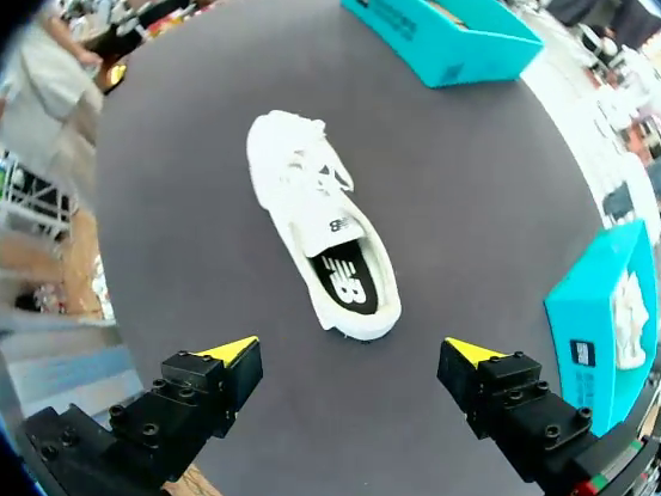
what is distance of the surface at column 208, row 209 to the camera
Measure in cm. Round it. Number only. 31
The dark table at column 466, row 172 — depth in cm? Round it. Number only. 33
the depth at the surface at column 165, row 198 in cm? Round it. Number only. 32
